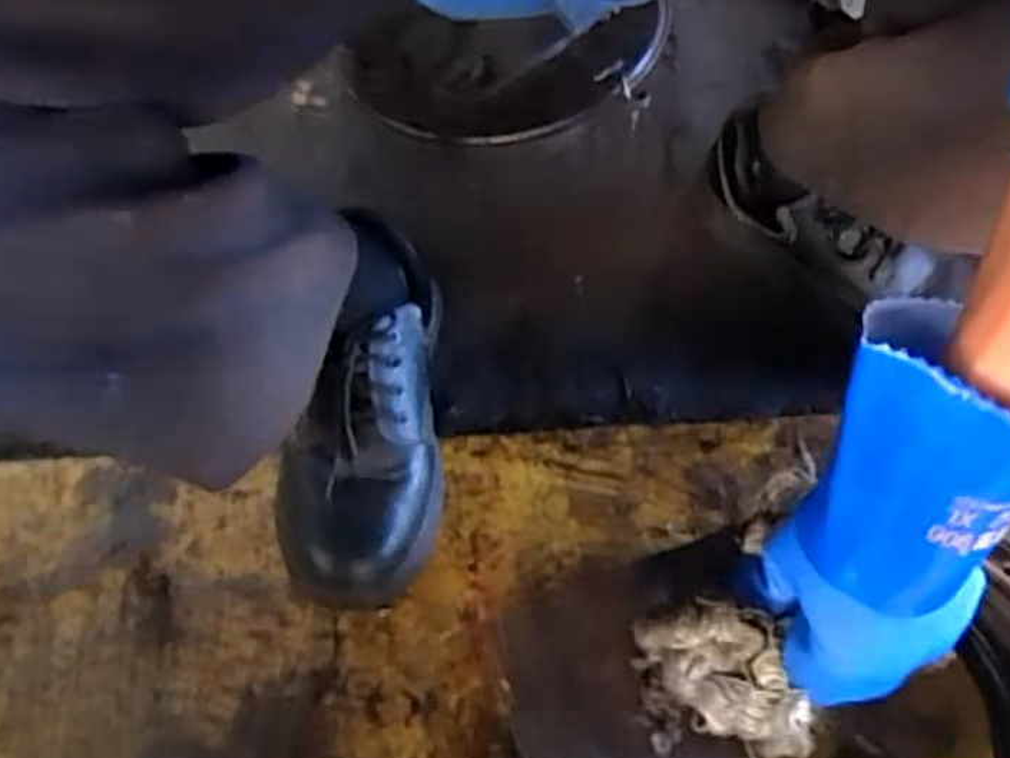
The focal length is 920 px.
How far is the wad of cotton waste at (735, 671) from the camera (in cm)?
44.1
